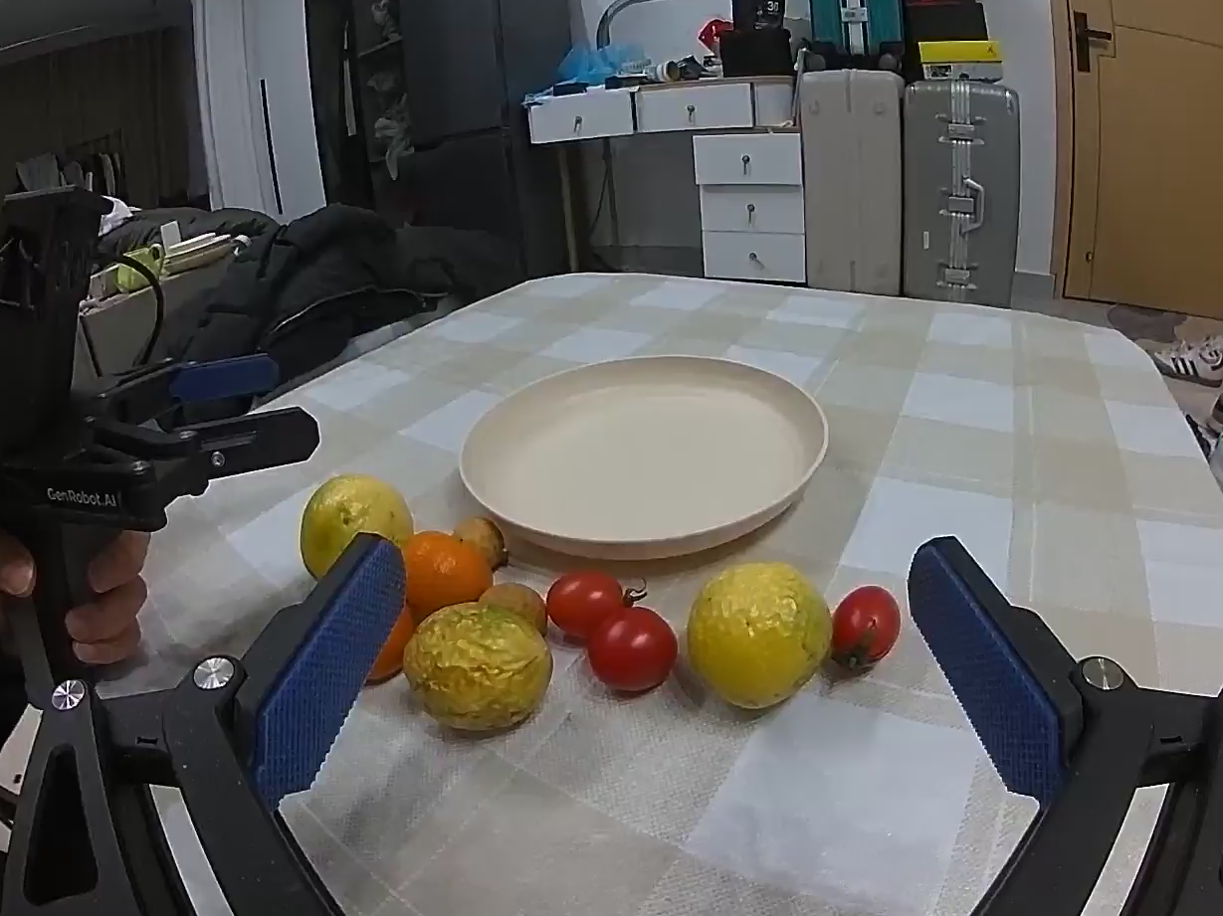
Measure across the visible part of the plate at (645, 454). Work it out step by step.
Physical size: about 19.0 cm
Opposite edges: (460, 473), (828, 444)
Size in the image = sqrt((828 - 460)^2 + (473 - 444)^2) = 369 px
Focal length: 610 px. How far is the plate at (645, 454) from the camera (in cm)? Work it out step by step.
Distance = focal length * physical size / size in the image = 610 * 19.0 / 369 = 31.4 cm
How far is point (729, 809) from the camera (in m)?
0.148
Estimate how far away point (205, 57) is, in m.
2.551
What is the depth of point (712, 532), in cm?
24.0
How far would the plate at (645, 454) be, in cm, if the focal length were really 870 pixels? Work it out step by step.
Distance = focal length * physical size / size in the image = 870 * 19.0 / 369 = 44.8 cm
